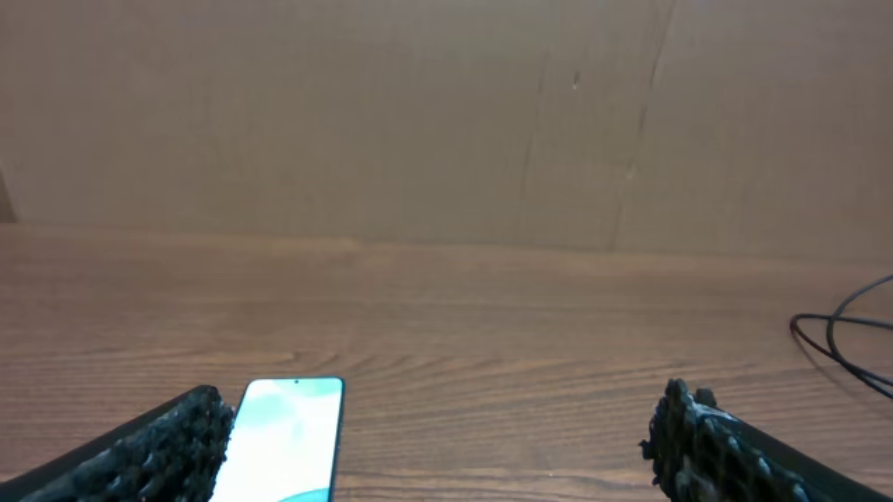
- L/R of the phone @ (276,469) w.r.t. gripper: Left
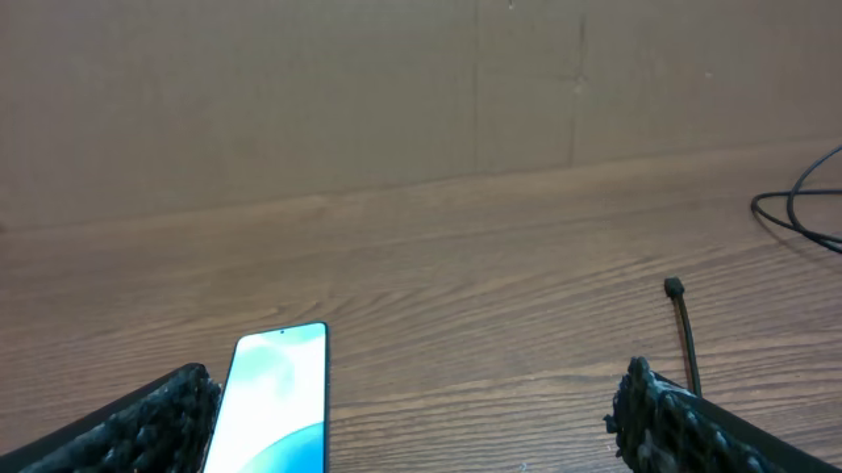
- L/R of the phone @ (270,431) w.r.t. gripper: Left
